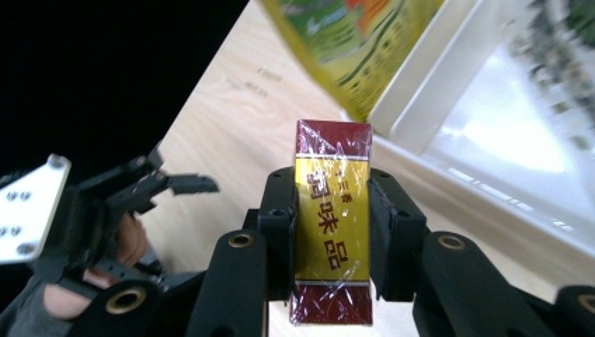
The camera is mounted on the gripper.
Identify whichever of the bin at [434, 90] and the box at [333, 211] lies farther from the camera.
The bin is further.
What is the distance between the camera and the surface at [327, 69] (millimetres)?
176 mm.
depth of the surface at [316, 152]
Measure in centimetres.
It's 10 cm away.
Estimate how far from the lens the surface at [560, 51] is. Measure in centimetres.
Maybe 17 cm.
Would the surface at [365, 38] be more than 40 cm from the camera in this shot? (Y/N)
N.
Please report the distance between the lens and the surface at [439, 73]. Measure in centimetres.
It's about 21 cm away.
